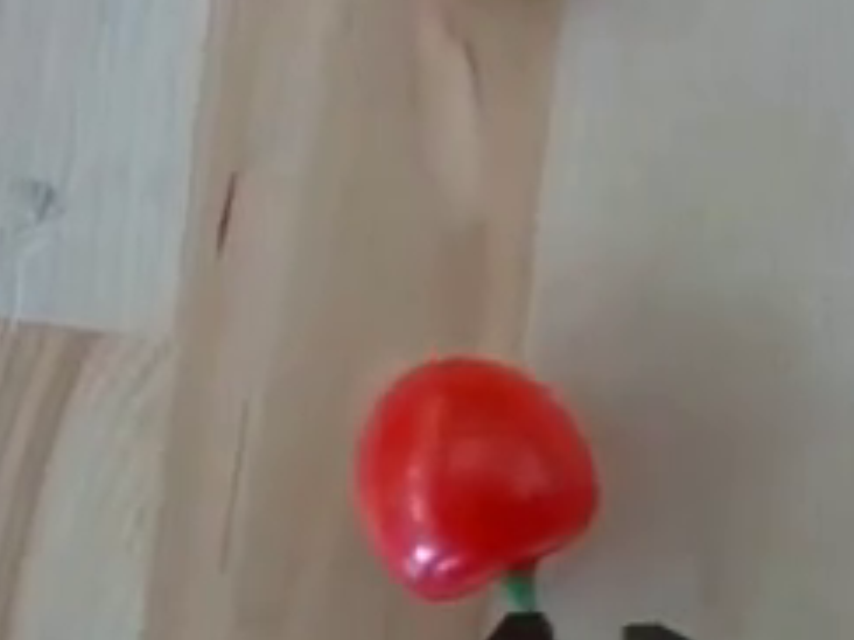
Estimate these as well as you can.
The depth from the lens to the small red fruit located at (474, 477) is 5 in.
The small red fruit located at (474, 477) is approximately 1 in in width.
